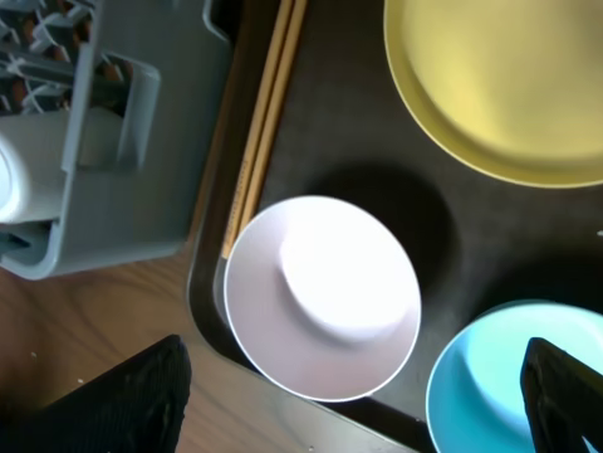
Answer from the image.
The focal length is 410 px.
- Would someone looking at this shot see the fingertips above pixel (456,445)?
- Yep.
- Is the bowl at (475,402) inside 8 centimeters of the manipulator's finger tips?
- nope
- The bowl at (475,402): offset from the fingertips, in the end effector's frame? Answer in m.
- Go 0.076 meters to the right, 0.132 meters down and 0.111 meters forward.
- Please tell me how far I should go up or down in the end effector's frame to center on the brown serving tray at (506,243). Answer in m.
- You'd move 0.040 meters down.
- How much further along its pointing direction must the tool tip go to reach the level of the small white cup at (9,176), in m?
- The small white cup at (9,176): 0.134 meters.
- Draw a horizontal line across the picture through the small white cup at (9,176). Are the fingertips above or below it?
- The fingertips appear below the small white cup at (9,176) in the picture.
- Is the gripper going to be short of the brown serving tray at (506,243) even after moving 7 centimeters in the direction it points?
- yep
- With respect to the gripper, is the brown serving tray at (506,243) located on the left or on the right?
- My answer: right.
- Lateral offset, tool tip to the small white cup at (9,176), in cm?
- 18.3 centimeters to the left.
